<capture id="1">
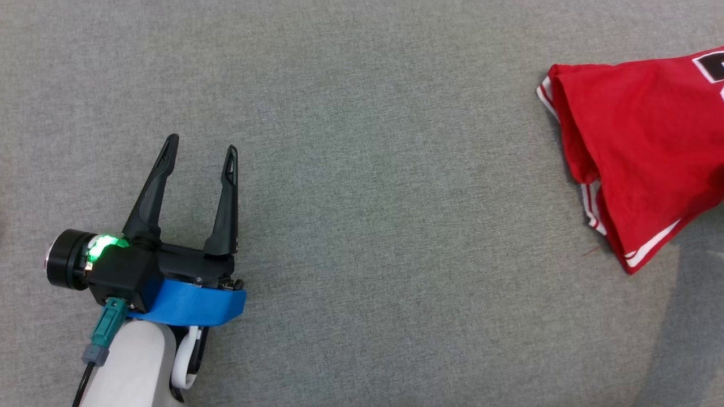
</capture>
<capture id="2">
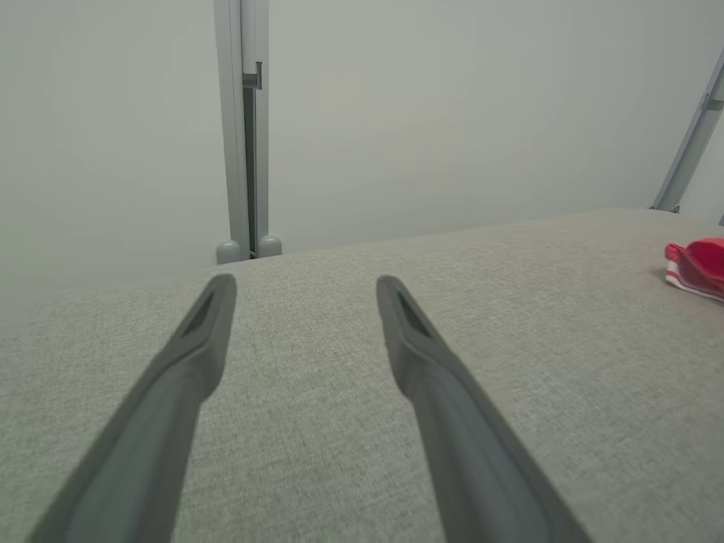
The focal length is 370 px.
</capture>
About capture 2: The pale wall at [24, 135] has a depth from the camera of 0.38 m.
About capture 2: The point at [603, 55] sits 0.72 m from the camera.
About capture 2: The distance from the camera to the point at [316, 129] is 0.55 m.
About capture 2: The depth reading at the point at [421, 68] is 0.58 m.
